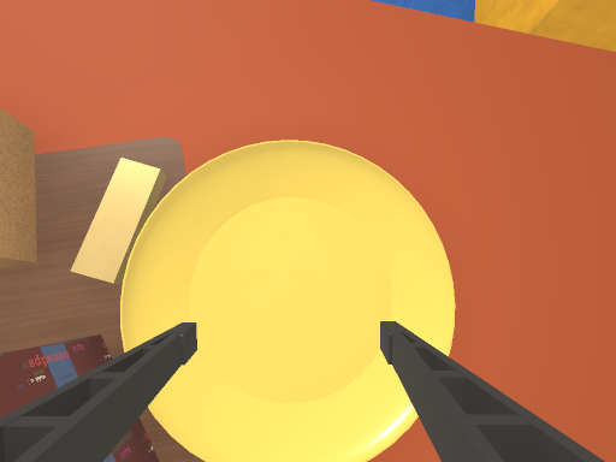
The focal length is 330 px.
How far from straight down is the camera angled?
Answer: 13 deg.
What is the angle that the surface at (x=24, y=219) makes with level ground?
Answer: 90 deg.
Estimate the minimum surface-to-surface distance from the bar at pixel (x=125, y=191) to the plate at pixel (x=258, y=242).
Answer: 0.009 meters.
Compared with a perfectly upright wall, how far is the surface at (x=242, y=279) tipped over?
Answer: 90 deg.
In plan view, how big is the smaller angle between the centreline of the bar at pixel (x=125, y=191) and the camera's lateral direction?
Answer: 74 deg.
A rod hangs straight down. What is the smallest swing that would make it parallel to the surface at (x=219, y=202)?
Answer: 68 deg.
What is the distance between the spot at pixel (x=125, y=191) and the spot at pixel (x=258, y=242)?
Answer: 0.088 meters.
